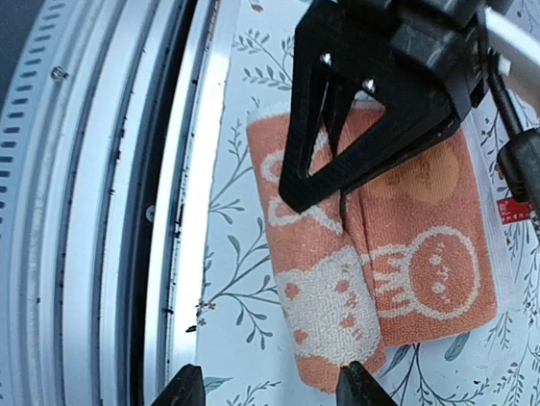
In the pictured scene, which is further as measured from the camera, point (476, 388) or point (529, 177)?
point (476, 388)

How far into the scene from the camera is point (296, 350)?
132 millimetres

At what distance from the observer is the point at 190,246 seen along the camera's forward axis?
188 mm

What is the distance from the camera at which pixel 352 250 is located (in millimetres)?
137

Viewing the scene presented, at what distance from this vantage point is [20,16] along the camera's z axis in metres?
0.199

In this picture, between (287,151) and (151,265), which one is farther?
(151,265)

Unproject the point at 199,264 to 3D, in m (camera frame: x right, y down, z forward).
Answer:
(-0.039, 0.034, 0.176)

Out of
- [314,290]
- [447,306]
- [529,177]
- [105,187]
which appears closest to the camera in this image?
[529,177]

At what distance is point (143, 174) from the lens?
19.7cm

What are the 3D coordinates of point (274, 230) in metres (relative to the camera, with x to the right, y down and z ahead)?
(0.002, 0.012, 0.142)

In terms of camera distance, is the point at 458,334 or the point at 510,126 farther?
the point at 458,334

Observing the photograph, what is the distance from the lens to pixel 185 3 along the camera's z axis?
20.9 cm

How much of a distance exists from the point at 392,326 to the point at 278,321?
6.0 centimetres

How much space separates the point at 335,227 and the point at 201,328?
0.304 feet

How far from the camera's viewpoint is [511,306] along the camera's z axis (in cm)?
16.6

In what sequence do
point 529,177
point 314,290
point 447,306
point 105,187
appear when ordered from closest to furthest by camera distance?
1. point 529,177
2. point 314,290
3. point 447,306
4. point 105,187

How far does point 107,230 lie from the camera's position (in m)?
0.177

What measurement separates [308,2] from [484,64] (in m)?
0.142

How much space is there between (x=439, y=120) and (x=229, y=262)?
123 millimetres

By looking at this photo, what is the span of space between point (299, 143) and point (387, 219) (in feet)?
0.211

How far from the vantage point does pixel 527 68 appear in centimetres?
7.8

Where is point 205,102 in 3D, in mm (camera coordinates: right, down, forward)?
(-42, -65, 204)
